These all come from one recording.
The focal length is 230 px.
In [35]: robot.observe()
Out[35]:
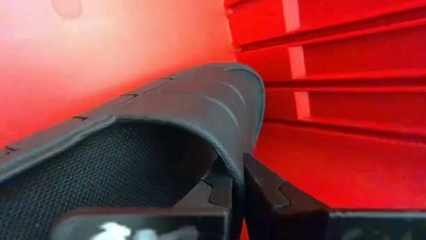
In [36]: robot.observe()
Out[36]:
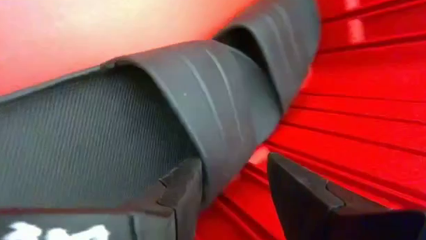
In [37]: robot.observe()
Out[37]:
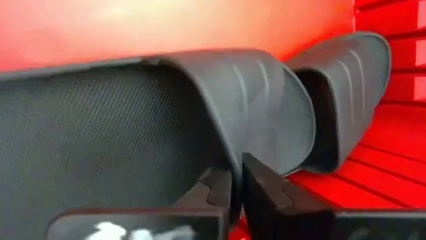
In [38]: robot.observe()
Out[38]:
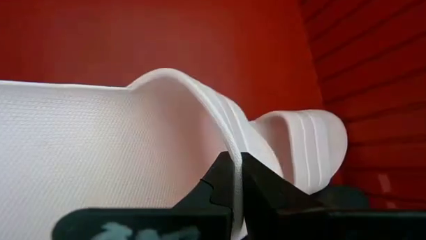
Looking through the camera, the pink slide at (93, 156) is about 14 cm away.
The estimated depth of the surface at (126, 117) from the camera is 15 cm.
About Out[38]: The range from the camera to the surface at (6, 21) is 20 cm.
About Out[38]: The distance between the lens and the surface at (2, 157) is 13 cm.
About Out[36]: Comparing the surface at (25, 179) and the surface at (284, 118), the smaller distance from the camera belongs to the surface at (25, 179).
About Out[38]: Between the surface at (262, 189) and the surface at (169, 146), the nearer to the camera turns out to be the surface at (262, 189).
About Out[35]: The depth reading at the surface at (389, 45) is 11 cm.
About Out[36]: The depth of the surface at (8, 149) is 12 cm.
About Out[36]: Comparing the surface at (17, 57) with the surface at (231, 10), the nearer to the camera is the surface at (17, 57).
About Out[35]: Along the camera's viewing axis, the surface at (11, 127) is 11 cm out.
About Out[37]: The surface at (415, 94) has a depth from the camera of 20 cm.
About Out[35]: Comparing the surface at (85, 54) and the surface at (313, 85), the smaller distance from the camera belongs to the surface at (85, 54).
